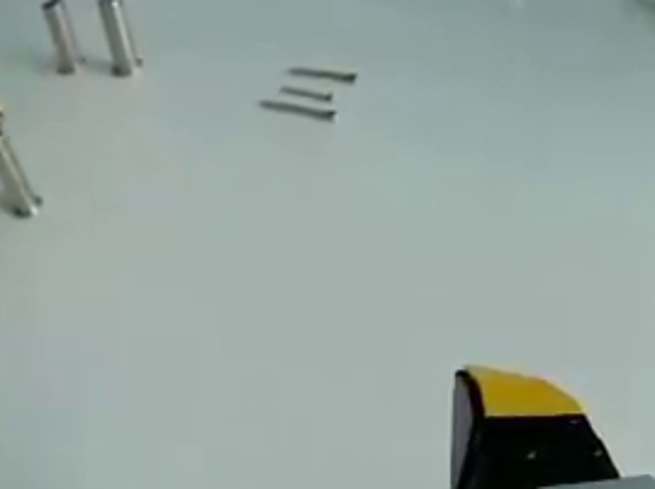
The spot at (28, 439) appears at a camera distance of 179 millimetres.
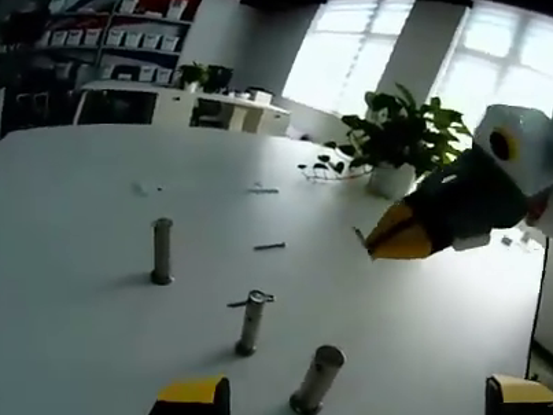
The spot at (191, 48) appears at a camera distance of 4784 millimetres.
